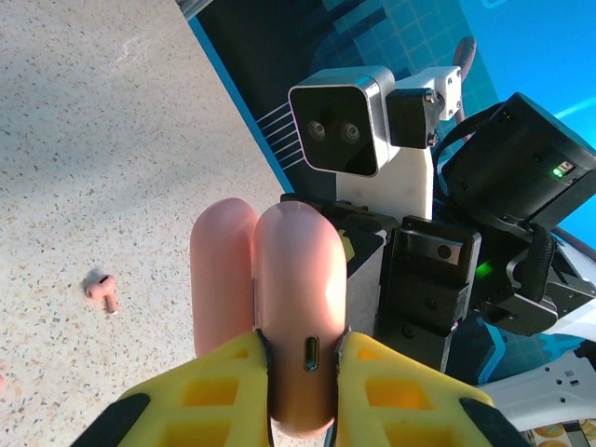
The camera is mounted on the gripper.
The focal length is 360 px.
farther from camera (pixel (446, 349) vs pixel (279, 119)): Pixel (279, 119)
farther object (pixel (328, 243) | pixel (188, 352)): Pixel (188, 352)
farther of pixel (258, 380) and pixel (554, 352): Pixel (554, 352)
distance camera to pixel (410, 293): 6.5 in
